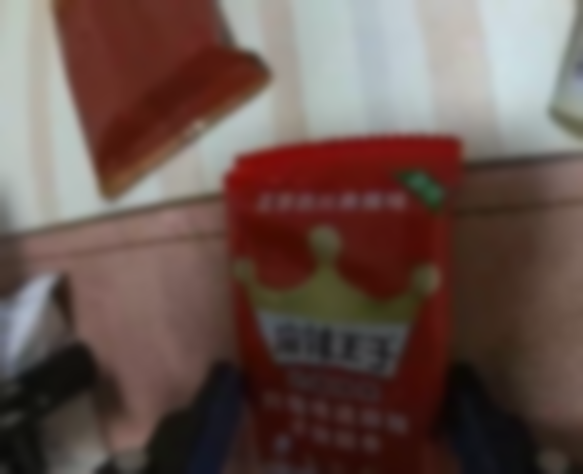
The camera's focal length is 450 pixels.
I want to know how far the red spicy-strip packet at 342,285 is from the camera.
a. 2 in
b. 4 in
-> b. 4 in
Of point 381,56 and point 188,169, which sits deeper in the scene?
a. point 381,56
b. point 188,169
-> b. point 188,169
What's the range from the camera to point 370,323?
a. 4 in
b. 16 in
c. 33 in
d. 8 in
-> a. 4 in
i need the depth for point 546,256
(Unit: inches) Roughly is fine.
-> 4 in
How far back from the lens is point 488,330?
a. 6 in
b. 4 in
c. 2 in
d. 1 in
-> b. 4 in
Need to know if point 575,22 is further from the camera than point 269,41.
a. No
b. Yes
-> a. No
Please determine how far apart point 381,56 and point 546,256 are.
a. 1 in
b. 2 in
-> b. 2 in
